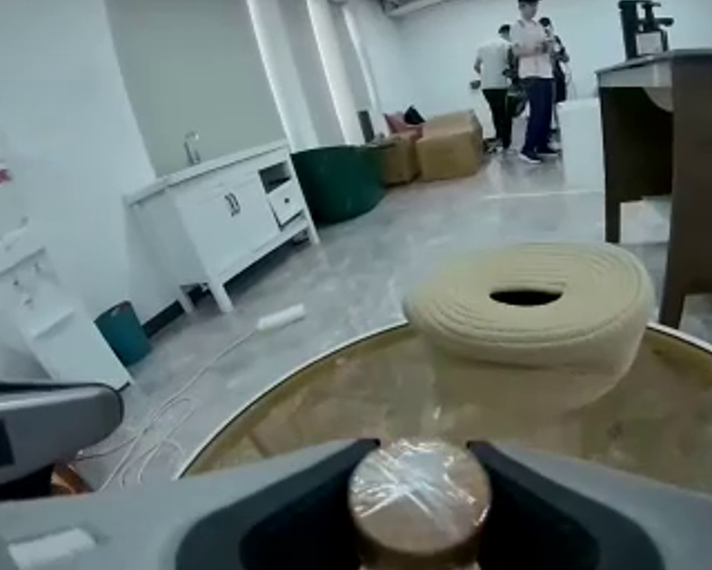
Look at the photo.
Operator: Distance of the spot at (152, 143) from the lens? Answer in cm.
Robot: Around 205.3 centimeters.
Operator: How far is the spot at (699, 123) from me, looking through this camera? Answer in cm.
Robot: Around 40.0 centimeters.
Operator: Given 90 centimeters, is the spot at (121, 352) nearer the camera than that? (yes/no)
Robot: No.
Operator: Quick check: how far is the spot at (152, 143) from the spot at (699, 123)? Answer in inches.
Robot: Around 105.3 inches.
